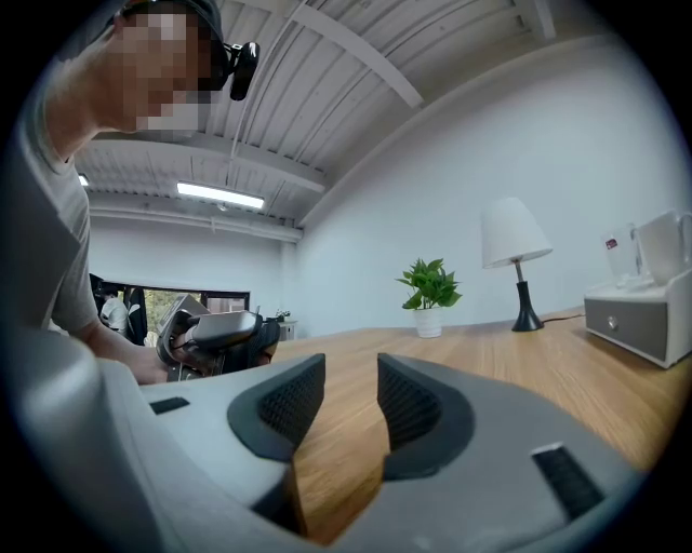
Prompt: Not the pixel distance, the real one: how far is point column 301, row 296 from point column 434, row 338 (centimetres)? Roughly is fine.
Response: 275

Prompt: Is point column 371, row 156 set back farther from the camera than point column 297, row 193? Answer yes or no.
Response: No

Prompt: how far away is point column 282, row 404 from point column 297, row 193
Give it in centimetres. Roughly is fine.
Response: 326

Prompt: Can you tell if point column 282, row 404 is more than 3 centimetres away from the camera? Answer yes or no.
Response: Yes

